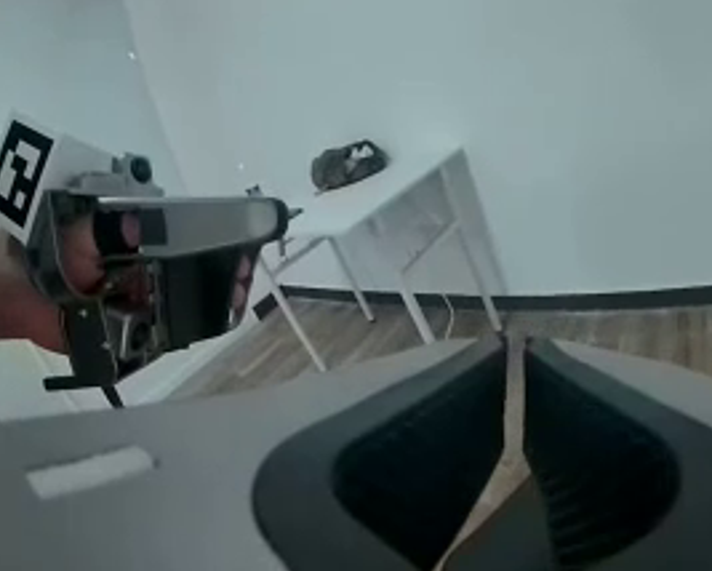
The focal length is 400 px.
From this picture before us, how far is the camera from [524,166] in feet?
4.188

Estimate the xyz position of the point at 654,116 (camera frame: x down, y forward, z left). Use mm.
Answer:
(-455, 869, -844)

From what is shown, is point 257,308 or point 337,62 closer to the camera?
point 337,62

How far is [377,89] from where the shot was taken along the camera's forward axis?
150.8cm

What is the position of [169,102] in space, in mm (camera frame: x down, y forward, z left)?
(-1056, 2532, 1267)

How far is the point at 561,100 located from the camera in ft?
3.408

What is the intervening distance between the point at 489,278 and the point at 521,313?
205mm

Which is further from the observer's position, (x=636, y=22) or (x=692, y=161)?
(x=692, y=161)

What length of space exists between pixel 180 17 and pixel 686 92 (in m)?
2.745

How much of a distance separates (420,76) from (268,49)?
0.895 metres

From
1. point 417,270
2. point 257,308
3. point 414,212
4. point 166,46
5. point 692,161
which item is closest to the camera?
point 692,161

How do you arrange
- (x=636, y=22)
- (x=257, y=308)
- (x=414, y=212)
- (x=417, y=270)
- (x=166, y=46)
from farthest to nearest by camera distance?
(x=257, y=308) > (x=166, y=46) > (x=417, y=270) > (x=414, y=212) > (x=636, y=22)

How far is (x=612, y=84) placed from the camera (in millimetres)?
900

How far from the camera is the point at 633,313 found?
129.9 centimetres

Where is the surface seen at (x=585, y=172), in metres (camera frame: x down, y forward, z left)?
(-0.342, 1.131, -0.730)

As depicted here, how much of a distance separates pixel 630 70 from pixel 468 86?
22.47 inches

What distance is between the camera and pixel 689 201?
0.945 metres

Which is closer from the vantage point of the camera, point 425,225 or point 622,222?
point 622,222

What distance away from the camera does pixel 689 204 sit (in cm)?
95.0

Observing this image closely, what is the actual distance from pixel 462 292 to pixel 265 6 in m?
1.625

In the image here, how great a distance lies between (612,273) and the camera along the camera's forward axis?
4.252 ft

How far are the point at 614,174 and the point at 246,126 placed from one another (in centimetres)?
194.3

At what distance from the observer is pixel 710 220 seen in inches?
36.63
